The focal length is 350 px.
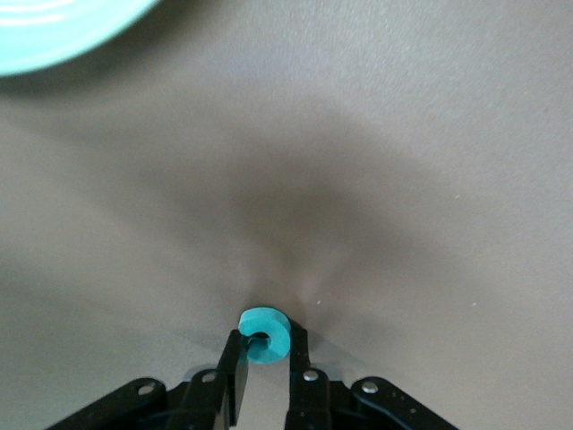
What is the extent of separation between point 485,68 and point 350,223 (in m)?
0.071

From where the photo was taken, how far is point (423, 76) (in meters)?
0.119

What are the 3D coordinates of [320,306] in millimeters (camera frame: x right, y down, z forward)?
(13, 38, 152)

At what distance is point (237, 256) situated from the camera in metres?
0.146

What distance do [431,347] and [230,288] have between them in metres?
0.093

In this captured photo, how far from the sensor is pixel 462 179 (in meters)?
0.130

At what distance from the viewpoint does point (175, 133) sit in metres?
0.130

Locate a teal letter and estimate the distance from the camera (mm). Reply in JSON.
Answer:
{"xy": [266, 336], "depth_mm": 153}

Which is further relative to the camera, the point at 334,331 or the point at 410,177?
the point at 334,331

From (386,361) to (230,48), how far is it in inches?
5.74

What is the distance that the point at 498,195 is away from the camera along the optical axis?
5.16 inches

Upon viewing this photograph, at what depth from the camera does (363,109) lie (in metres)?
0.124

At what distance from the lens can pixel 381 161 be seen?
12.9cm

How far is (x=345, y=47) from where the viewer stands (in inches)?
4.62

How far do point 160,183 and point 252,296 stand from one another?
61mm

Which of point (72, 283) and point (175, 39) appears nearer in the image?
point (175, 39)

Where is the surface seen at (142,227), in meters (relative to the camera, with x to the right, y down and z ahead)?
(-0.061, 0.003, 0.144)
